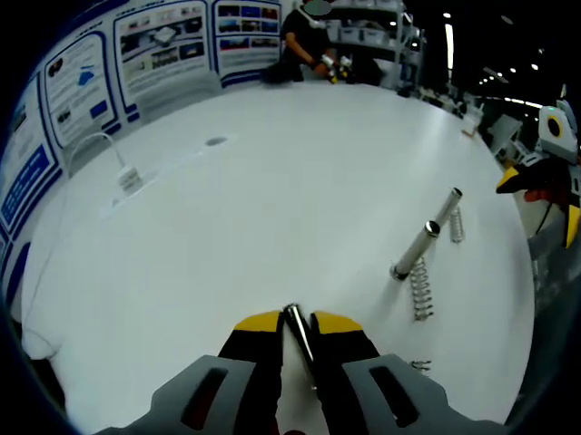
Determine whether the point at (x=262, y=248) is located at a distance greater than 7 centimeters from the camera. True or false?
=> true
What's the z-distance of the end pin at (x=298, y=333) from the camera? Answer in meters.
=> 0.11
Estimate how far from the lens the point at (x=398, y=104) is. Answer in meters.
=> 0.68
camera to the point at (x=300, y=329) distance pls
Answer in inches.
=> 4
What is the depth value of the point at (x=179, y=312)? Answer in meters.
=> 0.12
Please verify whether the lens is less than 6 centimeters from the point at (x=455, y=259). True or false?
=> false
